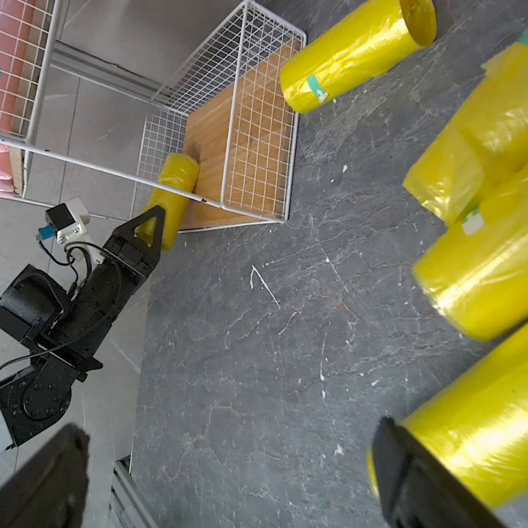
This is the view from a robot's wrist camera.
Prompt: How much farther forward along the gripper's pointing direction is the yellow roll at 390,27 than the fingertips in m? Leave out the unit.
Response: 0.23

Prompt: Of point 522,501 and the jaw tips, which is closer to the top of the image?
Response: the jaw tips

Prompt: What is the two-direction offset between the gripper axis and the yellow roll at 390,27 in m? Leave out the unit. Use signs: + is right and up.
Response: (+0.11, +0.09)

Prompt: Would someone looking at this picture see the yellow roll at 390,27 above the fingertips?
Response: yes

